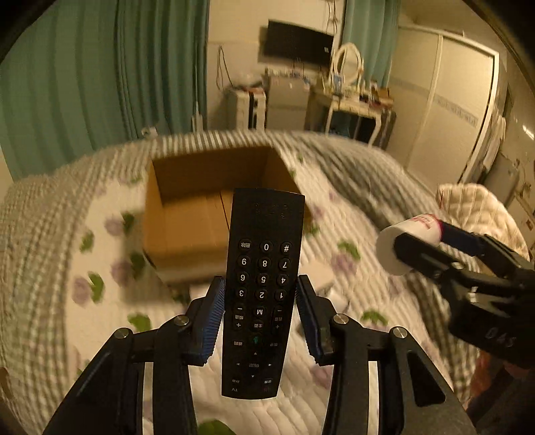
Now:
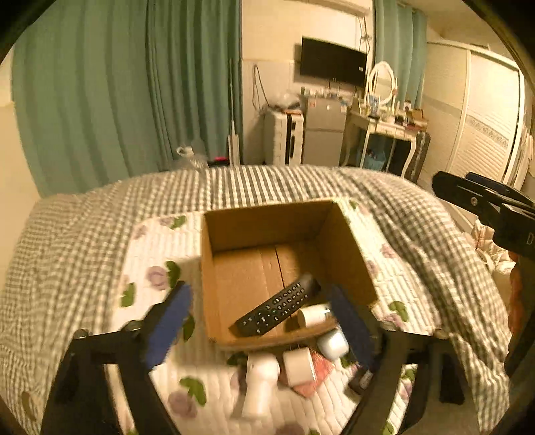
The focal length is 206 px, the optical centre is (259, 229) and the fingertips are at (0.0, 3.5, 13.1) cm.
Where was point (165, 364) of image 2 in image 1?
[116, 304]
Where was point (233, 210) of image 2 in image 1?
[178, 157]
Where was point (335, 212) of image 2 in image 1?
[273, 156]
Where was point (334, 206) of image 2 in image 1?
[272, 150]
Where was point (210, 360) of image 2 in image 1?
[158, 297]
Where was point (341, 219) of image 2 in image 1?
[279, 161]
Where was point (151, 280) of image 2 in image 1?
[108, 229]
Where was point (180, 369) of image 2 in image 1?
[130, 308]
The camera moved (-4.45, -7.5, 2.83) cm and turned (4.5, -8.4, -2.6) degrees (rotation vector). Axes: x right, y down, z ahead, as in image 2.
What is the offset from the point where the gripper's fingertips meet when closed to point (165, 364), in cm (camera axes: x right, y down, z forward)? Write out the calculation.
Same point in image 1: (116, 304)
Lens distortion: too large to triangulate
Depth by eye: about 22.9 cm
Right of the camera: about -13.9 cm
Down from the camera: about 19.8 cm
From the fingertips = (right, down, depth) - fingertips = (-13.9, 19.8, 22.9) - (0.0, 3.5, 13.1) = (-13.9, 16.3, 9.8) cm
Would the fingertips close on that exact spot? no
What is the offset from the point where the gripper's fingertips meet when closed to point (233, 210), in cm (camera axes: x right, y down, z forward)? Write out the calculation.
Same point in image 1: (178, 157)
Lens distortion: too large to triangulate
Depth by eye: about 30.5 cm
Right of the camera = (x - centre x) * depth / focal length = (233 - 259) * 30.5 / 206 = -3.8 cm
Down from the camera = (y - centre y) * depth / focal length = (210 - 229) * 30.5 / 206 = -2.8 cm
From the fingertips = (right, down, depth) - fingertips = (-3.8, -2.8, 30.5) - (0.0, 3.5, 13.1) = (-3.8, -6.3, 17.4) cm
Would the fingertips close on that exact spot? no
